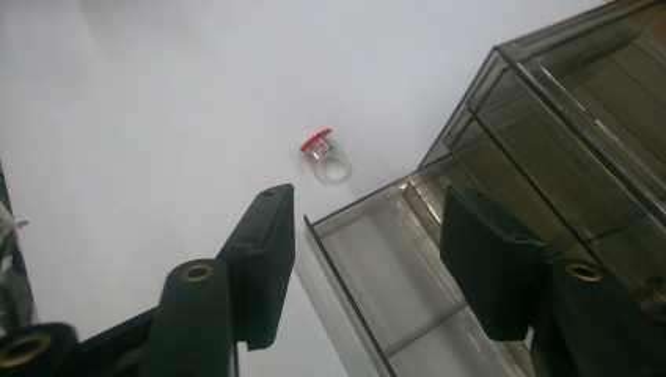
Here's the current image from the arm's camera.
Who is nearer to the camera, the spot at (x=393, y=335) or the spot at (x=223, y=52)?
The spot at (x=393, y=335)
How far back from the lens is the spot at (x=636, y=38)?
0.196 meters
Please report the distance between the lens and the spot at (x=170, y=19).
0.265 meters
If you measured straight from the spot at (x=170, y=19) to the spot at (x=548, y=96) with a ruler, what would you get?
0.268 meters
If I'm looking through this camera, how far away is the spot at (x=548, y=96)?
0.127 meters
